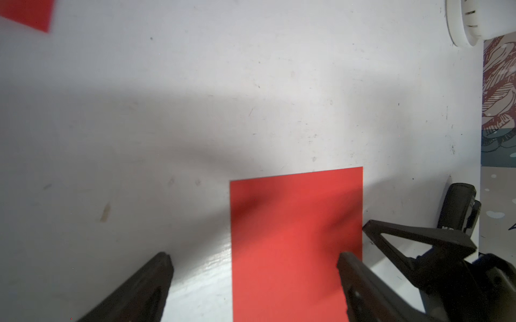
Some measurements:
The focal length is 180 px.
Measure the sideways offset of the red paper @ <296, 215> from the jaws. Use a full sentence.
To line the gripper up with the red paper @ <296, 215>, it needs to move 3.2 cm to the right.
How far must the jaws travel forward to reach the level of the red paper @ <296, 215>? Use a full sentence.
Counting only the direction the gripper points, the red paper @ <296, 215> is ahead of the jaw tips by 4.3 cm.
